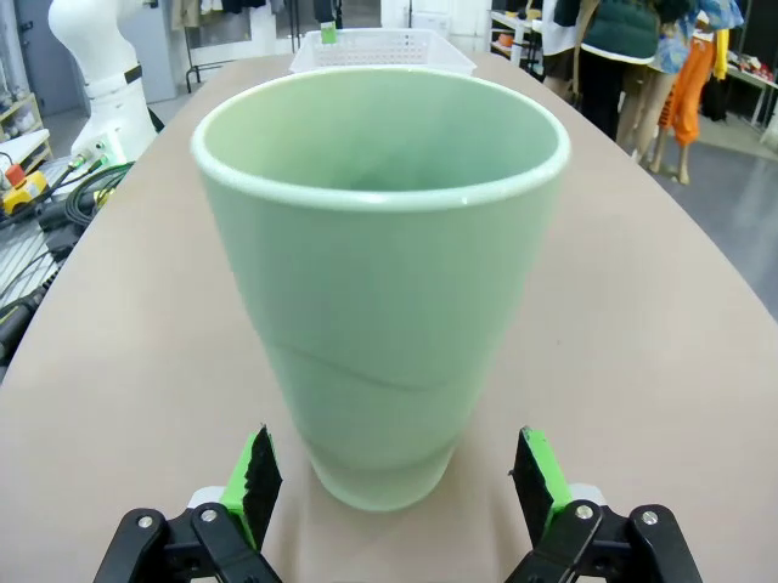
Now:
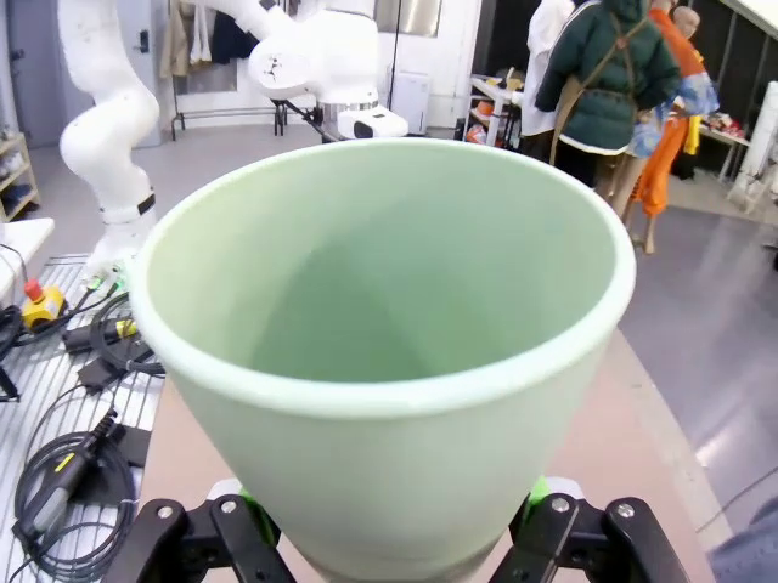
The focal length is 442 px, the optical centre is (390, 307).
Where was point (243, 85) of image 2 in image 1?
[258, 33]
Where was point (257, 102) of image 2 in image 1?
[272, 49]
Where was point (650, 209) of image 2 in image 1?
[683, 137]
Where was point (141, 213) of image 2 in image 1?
[128, 81]
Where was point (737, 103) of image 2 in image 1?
[764, 47]
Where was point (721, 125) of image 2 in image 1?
[751, 67]
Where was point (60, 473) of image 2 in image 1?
out of view
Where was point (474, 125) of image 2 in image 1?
[496, 57]
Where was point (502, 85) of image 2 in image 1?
[522, 16]
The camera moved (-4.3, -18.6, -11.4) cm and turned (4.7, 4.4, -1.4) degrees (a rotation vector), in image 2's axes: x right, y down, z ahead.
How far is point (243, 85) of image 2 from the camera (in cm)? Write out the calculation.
In image 1: (258, 33)
Lens distortion: too large to triangulate
Estimated depth ≈ 333.7 cm
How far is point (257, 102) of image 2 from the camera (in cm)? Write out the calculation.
In image 1: (272, 49)
Lens distortion: too large to triangulate
Estimated depth ≈ 346.4 cm
